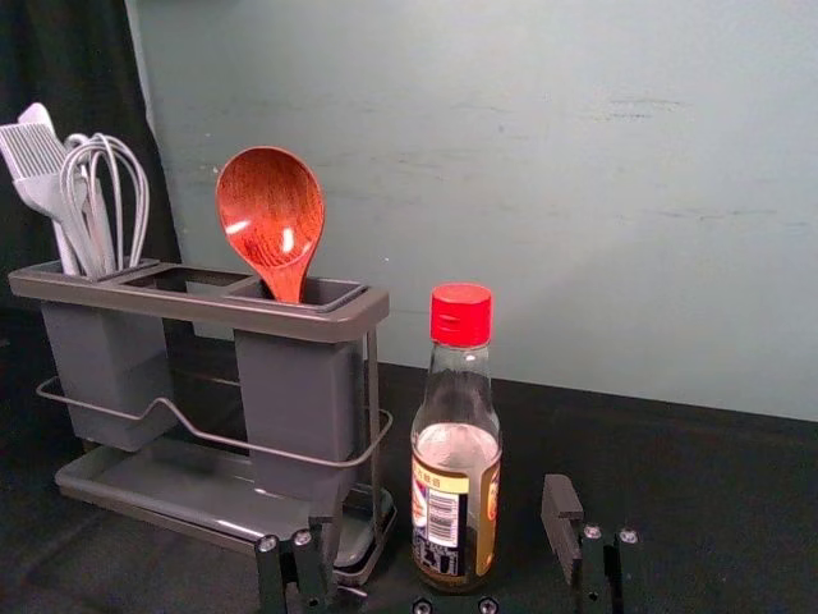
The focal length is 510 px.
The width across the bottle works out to 44 mm.
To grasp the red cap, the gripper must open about 27 mm.
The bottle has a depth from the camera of 243 mm.
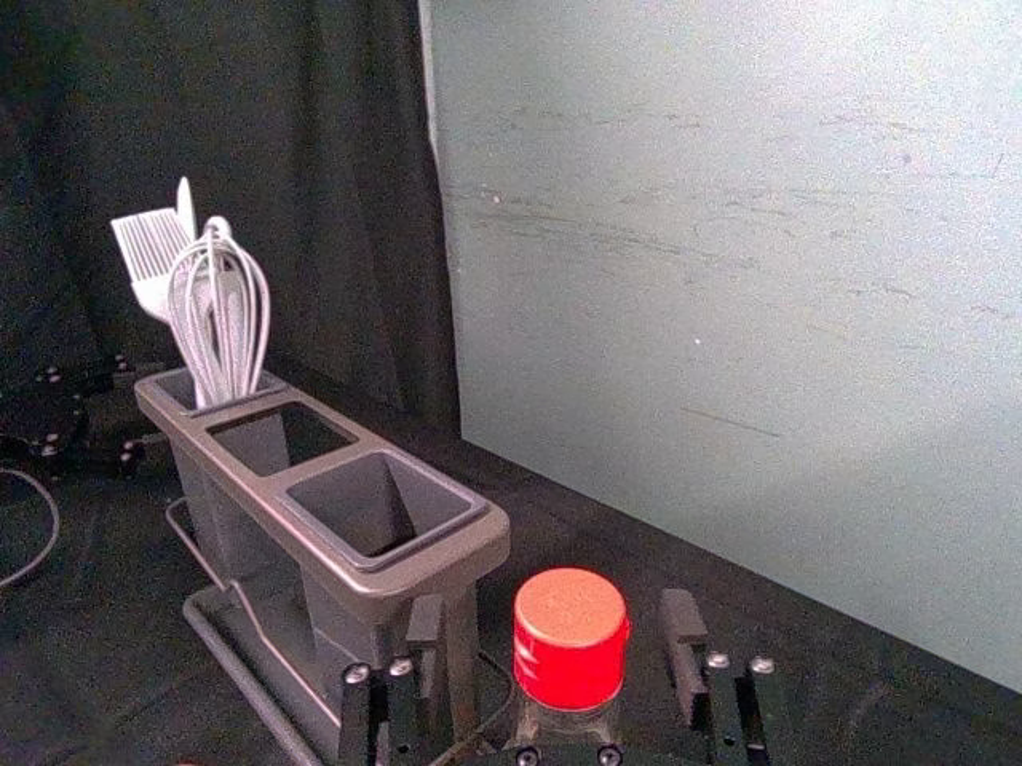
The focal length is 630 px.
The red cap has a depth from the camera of 156 mm.
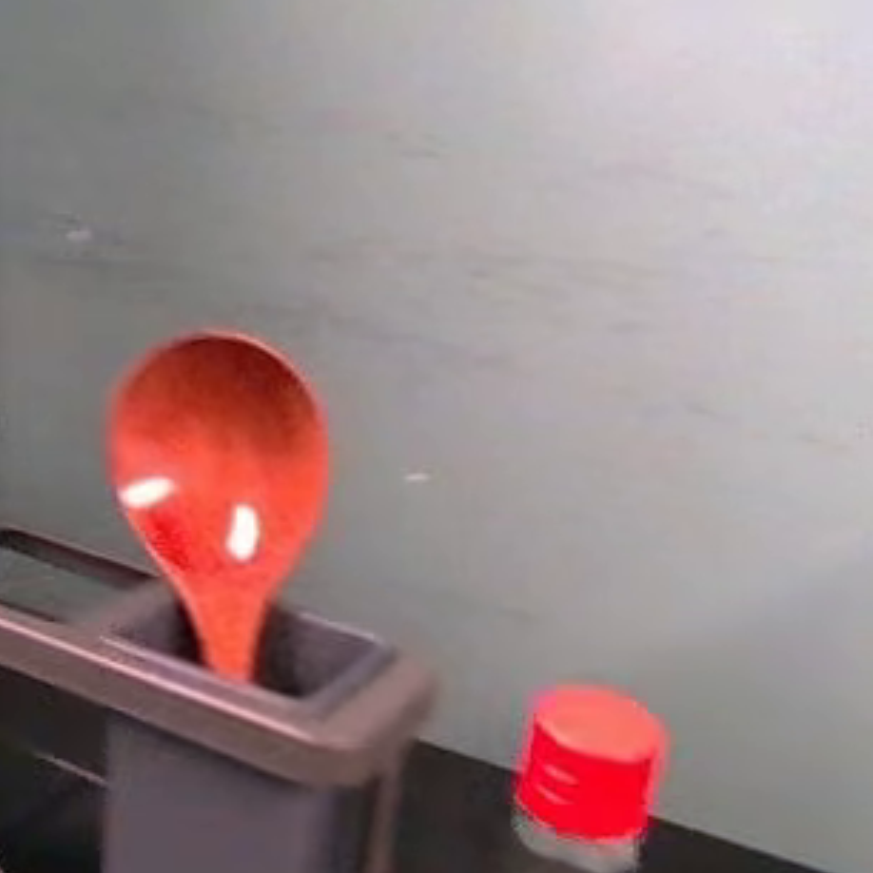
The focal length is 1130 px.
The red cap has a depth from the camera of 239 mm.
